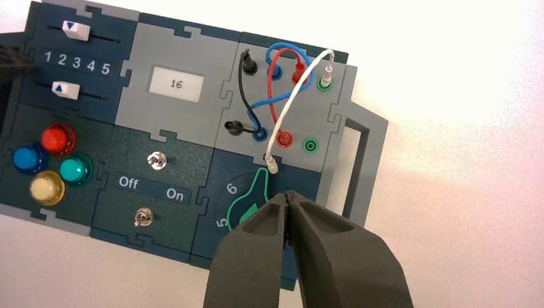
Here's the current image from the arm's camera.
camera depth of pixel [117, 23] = 0.262 m
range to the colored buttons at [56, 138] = 0.256 m
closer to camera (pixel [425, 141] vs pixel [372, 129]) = Pixel [372, 129]
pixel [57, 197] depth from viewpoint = 0.262 m
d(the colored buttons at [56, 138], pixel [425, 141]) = 0.396 m
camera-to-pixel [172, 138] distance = 0.258 m
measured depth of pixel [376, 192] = 0.331 m
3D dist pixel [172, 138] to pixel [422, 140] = 0.284 m
